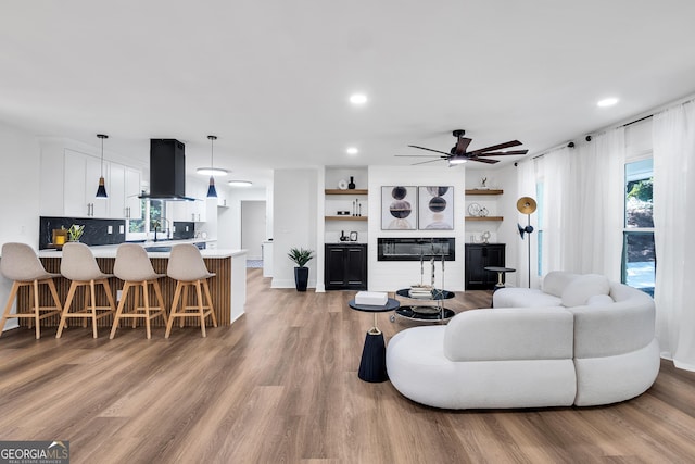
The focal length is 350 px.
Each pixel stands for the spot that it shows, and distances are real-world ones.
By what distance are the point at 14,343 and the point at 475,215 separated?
292 inches

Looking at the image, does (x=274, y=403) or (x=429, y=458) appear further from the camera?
(x=274, y=403)

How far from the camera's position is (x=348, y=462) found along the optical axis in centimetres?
186

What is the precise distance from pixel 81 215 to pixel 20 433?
401cm

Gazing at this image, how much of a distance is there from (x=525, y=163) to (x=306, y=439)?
589cm

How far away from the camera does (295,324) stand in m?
4.54

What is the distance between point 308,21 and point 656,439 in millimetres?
3266

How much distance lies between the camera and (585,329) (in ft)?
7.71

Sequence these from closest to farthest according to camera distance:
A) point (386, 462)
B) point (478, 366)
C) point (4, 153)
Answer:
point (386, 462) < point (478, 366) < point (4, 153)

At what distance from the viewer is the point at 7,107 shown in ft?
11.9

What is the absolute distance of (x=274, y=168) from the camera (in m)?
7.18

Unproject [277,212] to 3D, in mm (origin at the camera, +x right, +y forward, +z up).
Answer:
(-1452, 7188, 405)

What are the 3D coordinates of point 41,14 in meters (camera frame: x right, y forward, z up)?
(-1.81, 2.05, 1.28)

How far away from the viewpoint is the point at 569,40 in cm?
232

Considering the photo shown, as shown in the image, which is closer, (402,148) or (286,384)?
(286,384)

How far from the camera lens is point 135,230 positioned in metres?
6.87

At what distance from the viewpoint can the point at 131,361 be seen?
3248 mm

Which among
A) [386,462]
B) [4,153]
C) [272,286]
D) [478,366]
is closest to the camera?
[386,462]

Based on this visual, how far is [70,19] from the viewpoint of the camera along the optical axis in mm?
2090

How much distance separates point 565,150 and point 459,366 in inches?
165

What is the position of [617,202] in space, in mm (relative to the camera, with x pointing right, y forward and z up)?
(3213, 4129, 349)

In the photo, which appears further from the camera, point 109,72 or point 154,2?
point 109,72

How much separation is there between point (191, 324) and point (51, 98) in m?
2.85
